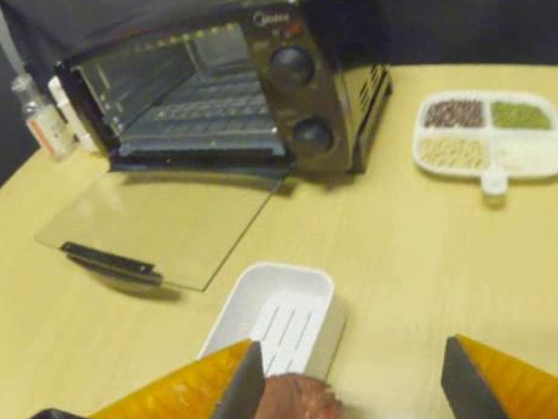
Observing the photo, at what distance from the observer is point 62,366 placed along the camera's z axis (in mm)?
287

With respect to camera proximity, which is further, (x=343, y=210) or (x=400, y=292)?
(x=343, y=210)

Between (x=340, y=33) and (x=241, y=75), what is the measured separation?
28.4 cm

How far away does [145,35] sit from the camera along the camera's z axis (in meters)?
0.32

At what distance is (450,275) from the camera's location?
0.856 feet

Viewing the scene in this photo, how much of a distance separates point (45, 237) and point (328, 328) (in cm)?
42.6

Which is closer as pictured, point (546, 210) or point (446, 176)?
point (546, 210)

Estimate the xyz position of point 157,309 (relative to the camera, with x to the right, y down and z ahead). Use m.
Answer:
(-0.108, 0.098, 0.317)

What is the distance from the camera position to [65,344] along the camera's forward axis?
30.8 centimetres

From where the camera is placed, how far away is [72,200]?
1.717ft

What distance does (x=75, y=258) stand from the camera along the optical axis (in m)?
0.36

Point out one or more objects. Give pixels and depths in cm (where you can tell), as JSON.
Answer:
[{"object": "oven", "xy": [247, 85]}, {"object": "small bottle", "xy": [45, 118], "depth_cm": 59.1}, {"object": "white dish", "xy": [279, 319], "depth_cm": 26.4}, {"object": "white divided tray", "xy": [494, 159], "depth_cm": 31.2}]

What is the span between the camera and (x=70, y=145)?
0.65 m

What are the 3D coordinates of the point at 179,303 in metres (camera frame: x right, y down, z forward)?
(-0.087, 0.090, 0.316)

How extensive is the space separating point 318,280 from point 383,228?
0.10 metres

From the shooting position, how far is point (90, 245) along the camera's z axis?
16.54 inches

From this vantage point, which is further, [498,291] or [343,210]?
[343,210]

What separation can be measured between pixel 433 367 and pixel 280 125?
0.25 m
